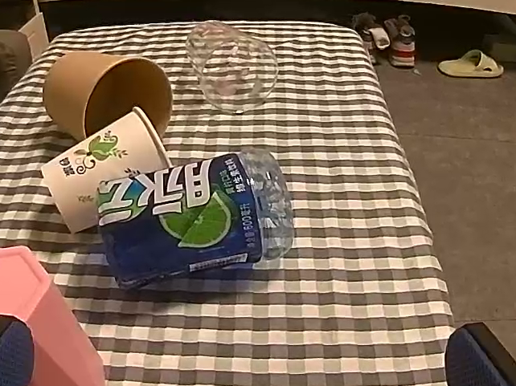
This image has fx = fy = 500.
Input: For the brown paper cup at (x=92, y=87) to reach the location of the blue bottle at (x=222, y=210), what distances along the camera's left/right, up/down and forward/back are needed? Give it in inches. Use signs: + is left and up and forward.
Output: [-3.9, -3.3, -2.8]
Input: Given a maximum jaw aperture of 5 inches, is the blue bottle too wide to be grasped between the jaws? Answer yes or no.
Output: no
